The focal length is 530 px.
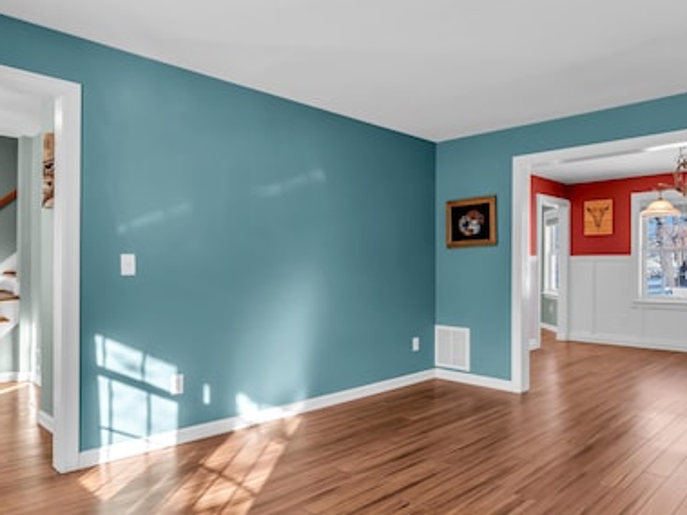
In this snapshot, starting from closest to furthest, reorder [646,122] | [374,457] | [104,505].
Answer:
[104,505], [374,457], [646,122]

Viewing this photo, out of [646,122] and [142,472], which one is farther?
[646,122]

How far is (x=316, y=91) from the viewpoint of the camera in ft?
13.2

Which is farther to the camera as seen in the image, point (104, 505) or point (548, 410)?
point (548, 410)

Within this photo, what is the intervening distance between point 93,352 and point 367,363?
2.35 metres

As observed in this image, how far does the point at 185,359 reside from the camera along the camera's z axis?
3553 millimetres

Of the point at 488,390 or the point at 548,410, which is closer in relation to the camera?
the point at 548,410

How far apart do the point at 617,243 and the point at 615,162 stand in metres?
1.57

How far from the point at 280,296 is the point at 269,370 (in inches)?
22.4

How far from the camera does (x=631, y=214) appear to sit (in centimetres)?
752

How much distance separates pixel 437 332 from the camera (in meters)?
5.40

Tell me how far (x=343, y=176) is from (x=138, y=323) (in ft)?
6.89

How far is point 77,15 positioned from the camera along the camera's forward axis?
2880 mm

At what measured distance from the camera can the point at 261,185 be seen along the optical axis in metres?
4.01

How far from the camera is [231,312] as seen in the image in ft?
12.5

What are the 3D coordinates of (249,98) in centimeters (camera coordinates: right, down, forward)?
(-68, -116, 394)

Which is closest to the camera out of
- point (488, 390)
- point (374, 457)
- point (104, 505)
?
point (104, 505)

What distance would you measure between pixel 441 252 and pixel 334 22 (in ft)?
9.82

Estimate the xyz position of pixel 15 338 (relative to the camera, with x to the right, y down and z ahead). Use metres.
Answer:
(-3.28, 0.82, 5.54)

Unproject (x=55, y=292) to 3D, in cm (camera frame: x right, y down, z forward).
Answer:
(-162, 20, 310)

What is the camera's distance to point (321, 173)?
14.5ft

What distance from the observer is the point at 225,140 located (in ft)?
12.5

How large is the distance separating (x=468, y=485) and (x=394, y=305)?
243cm
